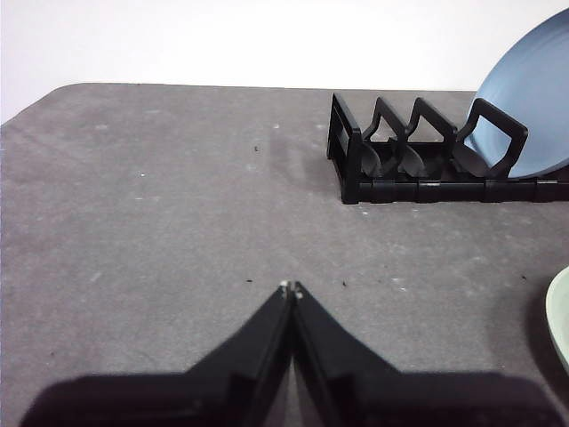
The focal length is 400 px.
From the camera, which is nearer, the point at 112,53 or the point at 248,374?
the point at 248,374

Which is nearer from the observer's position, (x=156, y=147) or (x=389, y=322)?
(x=389, y=322)

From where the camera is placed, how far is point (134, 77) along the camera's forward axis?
722 mm

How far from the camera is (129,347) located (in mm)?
253

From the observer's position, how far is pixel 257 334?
0.309 feet

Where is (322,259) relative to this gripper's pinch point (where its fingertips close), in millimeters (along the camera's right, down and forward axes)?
(26, 10, 200)

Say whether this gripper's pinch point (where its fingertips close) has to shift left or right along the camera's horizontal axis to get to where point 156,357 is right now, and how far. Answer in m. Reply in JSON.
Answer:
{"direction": "left", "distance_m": 0.082}

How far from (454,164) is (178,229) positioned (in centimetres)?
31.7

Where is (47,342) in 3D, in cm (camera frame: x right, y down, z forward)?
(-15.2, 8.0, 25.3)

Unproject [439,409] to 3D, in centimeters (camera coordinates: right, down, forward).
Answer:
(1.9, 2.5, 5.1)

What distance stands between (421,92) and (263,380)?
767 millimetres

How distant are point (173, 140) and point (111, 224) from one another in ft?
0.619

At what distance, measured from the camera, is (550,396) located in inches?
9.30

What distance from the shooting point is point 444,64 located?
749 mm

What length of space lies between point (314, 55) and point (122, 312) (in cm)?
59.3

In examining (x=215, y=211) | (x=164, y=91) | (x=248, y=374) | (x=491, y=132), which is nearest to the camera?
(x=248, y=374)

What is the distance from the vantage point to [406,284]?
1.025 feet

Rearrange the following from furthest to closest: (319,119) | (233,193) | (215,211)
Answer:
(319,119) → (233,193) → (215,211)

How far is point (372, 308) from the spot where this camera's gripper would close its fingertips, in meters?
0.172

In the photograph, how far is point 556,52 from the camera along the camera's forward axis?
1.489 feet

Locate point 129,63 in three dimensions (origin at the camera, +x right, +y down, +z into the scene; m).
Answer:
(-0.282, -0.264, 0.709)

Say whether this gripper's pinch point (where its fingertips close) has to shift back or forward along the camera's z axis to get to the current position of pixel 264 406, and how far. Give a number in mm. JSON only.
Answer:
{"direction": "back", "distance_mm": 51}

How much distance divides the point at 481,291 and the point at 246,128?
378 mm

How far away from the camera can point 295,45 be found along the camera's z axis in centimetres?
71.6

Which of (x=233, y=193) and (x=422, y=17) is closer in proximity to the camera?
(x=233, y=193)

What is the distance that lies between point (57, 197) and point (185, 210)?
0.126 meters

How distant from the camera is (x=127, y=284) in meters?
0.298
